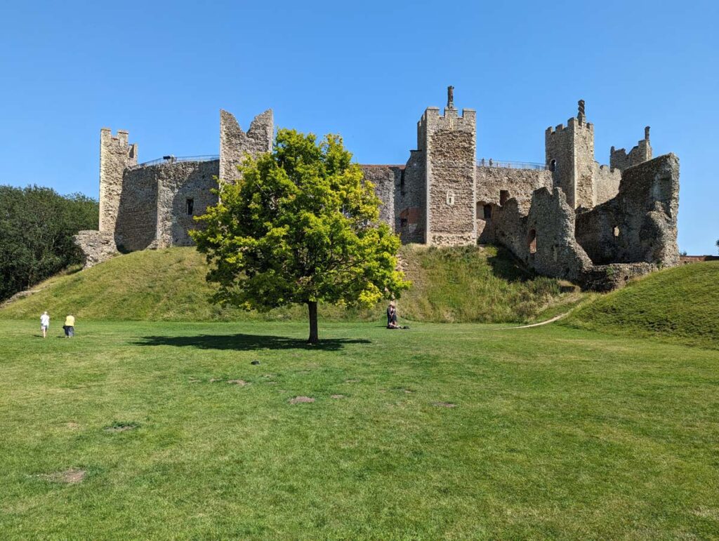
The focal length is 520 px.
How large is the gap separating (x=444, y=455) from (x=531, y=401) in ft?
10.8

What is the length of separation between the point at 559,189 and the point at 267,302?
23147 mm

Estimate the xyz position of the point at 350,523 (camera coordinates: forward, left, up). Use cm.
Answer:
(498, 9, -241)

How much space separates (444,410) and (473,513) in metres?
3.63

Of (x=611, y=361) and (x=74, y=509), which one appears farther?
(x=611, y=361)

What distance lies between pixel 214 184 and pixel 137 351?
2973 cm

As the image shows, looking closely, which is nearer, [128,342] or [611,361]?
[611,361]

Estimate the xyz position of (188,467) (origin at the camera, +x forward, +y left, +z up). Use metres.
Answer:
(6.25, 2.05, -2.36)

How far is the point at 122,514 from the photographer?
5059 millimetres

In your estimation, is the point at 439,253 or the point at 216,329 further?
the point at 439,253

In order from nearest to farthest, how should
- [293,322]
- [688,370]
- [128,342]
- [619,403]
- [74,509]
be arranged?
[74,509], [619,403], [688,370], [128,342], [293,322]

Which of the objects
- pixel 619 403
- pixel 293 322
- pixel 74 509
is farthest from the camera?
pixel 293 322

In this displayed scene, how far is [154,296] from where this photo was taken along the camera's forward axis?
31.6 meters

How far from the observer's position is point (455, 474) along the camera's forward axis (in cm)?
608

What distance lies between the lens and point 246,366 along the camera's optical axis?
12797 mm

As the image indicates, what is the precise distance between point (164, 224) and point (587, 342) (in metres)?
35.5

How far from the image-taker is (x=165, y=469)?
619 cm

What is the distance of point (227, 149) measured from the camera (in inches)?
1625

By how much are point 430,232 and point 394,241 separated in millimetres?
22713

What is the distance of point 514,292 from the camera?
106ft

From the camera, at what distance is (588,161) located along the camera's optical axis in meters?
45.0

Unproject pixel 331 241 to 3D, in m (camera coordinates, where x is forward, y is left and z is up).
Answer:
(16.80, 0.89, 0.95)

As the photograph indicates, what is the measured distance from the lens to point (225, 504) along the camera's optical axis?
5309 millimetres
